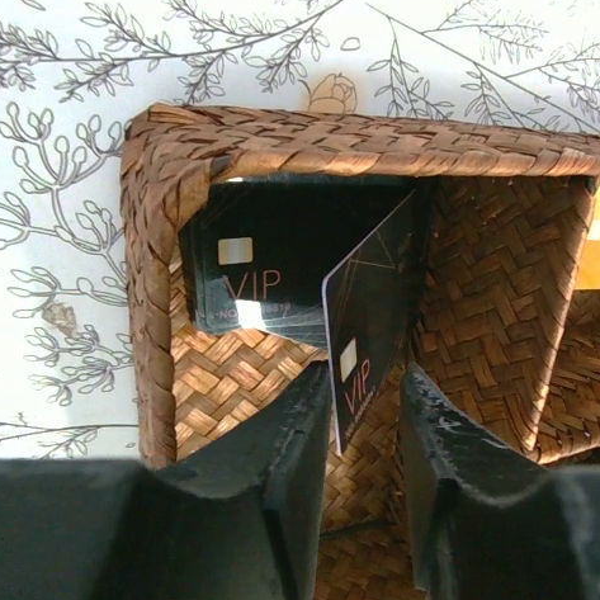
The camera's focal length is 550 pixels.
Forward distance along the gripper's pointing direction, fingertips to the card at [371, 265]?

1.1 inches

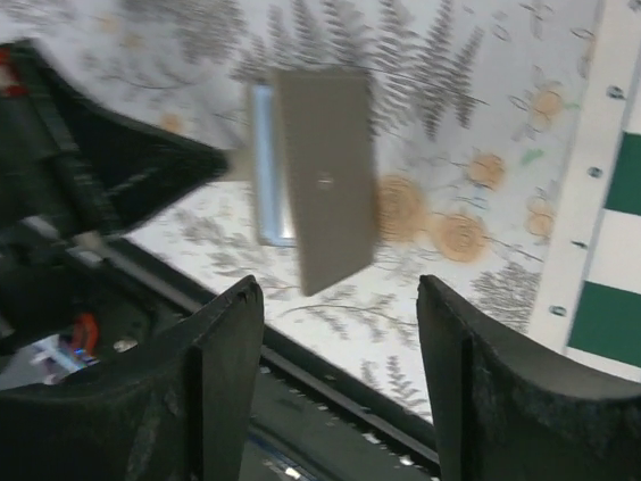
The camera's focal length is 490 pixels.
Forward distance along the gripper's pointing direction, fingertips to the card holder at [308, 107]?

4.9 inches

